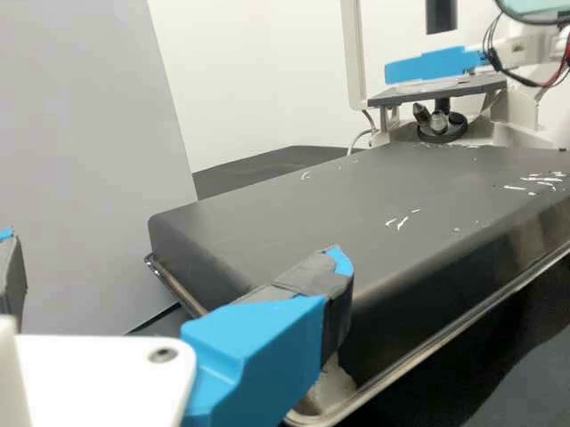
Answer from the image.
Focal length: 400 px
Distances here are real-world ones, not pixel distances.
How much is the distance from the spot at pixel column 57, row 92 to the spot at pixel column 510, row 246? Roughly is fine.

31 centimetres

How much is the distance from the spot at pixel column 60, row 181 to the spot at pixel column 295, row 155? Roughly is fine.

58 centimetres

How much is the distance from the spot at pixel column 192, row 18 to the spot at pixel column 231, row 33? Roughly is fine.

8 centimetres

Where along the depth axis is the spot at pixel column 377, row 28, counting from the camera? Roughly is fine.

73 centimetres

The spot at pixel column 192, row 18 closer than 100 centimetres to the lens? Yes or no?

yes

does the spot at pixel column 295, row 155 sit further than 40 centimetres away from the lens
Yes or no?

yes

